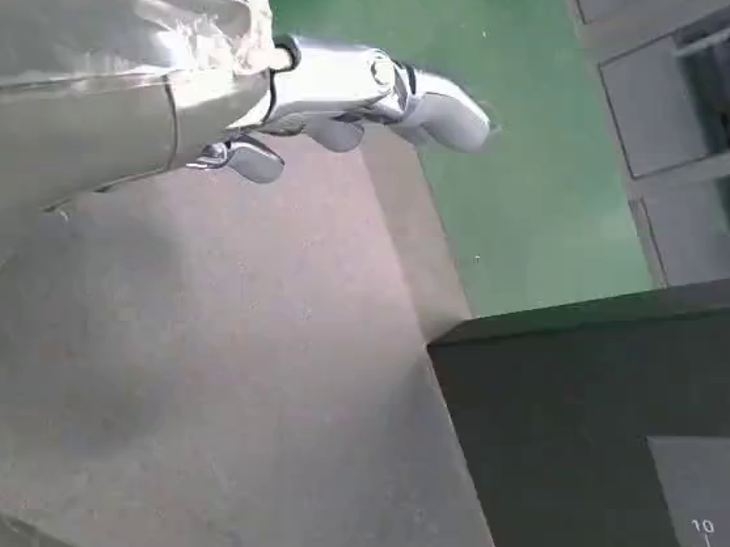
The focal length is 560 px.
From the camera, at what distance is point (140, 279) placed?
187mm

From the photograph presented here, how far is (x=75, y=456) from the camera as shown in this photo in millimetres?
161

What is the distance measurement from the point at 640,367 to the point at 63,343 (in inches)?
7.99

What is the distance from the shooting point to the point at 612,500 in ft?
0.78

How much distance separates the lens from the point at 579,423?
0.24m

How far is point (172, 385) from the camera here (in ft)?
0.61

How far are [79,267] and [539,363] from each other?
0.18m

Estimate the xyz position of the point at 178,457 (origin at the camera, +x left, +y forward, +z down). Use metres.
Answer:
(0.062, 0.184, 0.061)

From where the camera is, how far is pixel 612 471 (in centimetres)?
23.4

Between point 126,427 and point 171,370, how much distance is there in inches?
0.91

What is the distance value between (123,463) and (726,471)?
0.688 feet

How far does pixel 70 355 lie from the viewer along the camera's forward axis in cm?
16.6

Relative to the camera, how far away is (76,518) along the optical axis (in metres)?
0.16

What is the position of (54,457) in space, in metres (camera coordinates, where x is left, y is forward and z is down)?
(0.089, 0.157, 0.053)

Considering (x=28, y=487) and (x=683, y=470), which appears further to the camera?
(x=683, y=470)

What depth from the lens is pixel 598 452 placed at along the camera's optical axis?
23.7 centimetres

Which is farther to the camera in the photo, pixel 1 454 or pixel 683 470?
pixel 683 470

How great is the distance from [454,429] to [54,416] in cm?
19.1

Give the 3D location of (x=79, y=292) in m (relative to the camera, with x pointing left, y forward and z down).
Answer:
(0.089, 0.172, 0.006)

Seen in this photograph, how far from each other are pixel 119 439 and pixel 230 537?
0.05 metres
